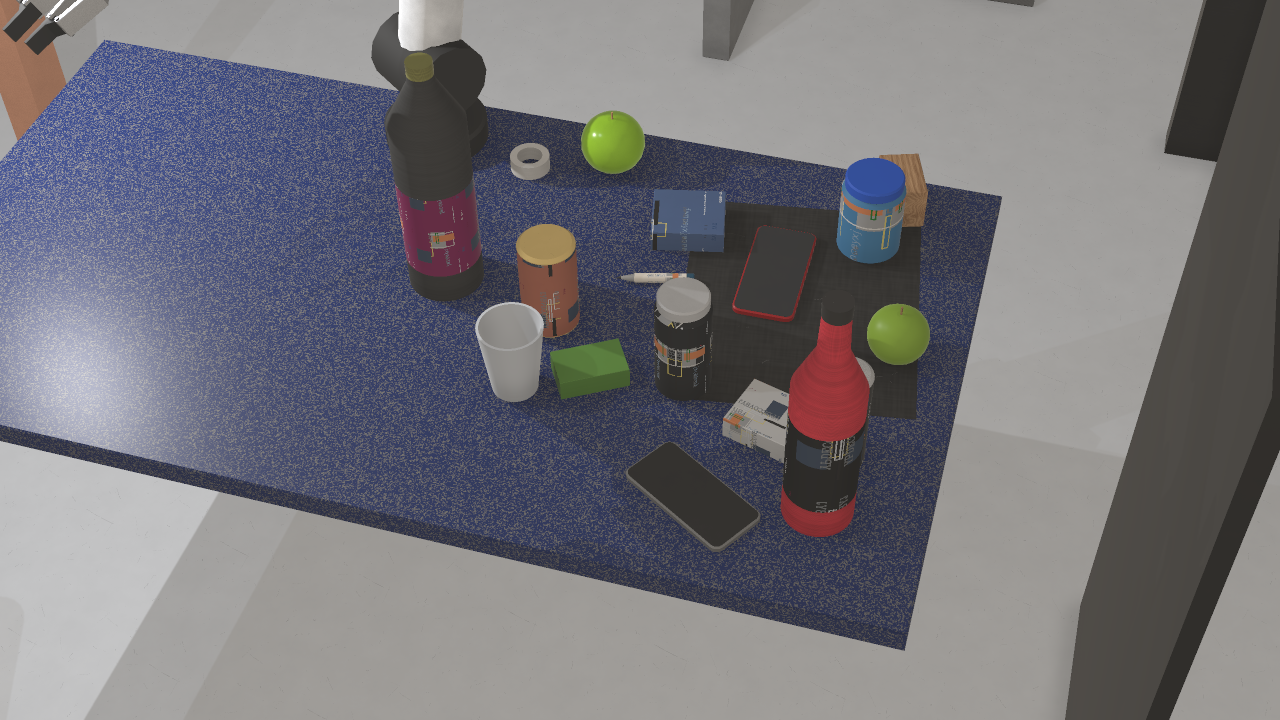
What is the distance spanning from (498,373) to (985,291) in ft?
4.974

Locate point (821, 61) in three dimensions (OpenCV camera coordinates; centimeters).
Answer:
(38.9, -64.0, 357.6)

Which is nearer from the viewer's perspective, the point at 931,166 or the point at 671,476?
the point at 671,476

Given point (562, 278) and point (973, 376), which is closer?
point (562, 278)

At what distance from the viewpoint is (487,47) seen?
11.895ft

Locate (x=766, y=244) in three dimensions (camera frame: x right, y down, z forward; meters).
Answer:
(0.151, -0.138, 1.996)

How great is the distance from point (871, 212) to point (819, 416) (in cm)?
42.1

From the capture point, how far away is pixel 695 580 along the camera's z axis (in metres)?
1.670

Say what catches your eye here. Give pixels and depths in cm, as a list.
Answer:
- can [549,276]: 183.1 cm
- marker [654,277]: 195.7 cm

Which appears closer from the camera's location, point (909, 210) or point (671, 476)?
point (671, 476)

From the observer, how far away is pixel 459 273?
192.4 cm

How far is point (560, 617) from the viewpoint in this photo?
260.0 cm

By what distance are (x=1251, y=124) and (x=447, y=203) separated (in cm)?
85.2

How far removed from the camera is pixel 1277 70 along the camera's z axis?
159.5cm

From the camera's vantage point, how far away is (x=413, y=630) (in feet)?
8.486

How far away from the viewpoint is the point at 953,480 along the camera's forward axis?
9.114 ft

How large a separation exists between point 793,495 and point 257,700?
116.4cm

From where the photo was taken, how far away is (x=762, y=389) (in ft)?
5.930
